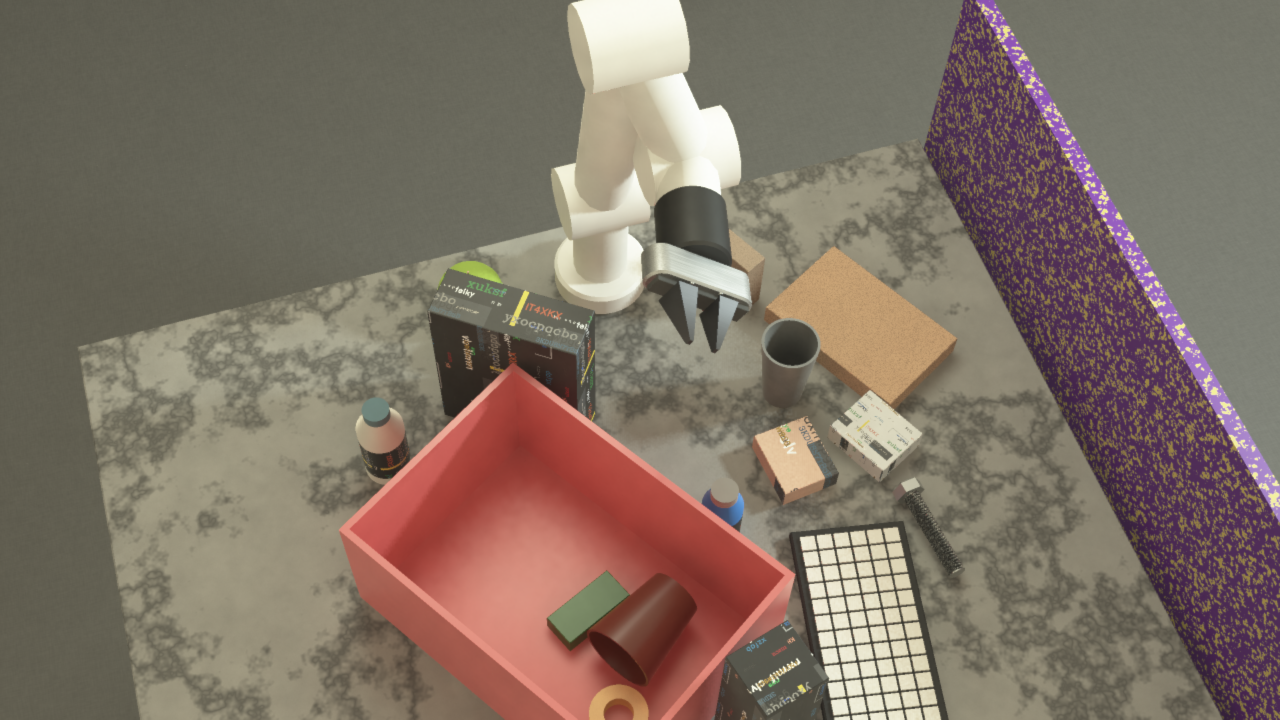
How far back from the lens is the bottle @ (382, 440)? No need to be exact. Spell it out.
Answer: one hundred seventy-six centimetres
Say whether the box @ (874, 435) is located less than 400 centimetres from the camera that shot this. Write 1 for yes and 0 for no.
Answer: 1
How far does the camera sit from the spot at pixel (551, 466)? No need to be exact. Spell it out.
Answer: one hundred eighty-four centimetres
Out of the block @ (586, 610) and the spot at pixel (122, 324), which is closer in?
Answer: the block @ (586, 610)
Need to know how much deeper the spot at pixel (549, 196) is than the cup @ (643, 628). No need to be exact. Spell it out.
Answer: one hundred thirty centimetres
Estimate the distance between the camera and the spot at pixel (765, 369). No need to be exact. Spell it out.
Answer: one hundred eighty-four centimetres
